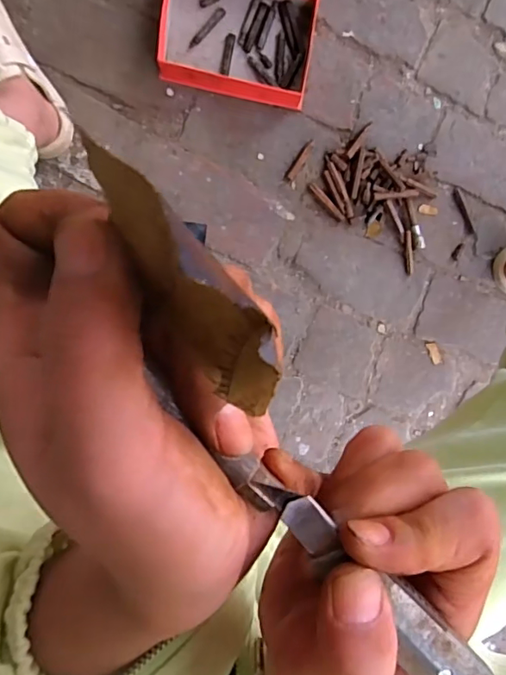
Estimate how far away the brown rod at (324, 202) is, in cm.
79.2
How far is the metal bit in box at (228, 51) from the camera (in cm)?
75.2
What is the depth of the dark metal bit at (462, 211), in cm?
83.2
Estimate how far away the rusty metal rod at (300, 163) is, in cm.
78.2
